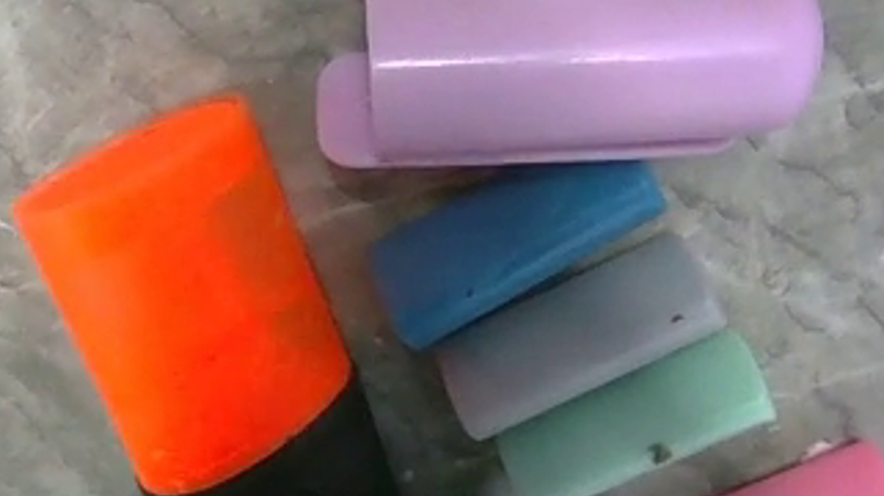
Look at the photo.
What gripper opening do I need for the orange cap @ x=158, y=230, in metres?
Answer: Roughly 0.024 metres.
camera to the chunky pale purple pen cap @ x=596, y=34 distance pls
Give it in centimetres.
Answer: The depth is 10.0 centimetres.
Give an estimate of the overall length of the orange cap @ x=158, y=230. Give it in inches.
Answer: 1.4 inches or so.
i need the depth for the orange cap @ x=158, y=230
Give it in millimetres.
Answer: Approximately 110 millimetres.
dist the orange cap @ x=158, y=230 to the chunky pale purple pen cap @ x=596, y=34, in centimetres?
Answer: About 4.3 centimetres, straight-line.
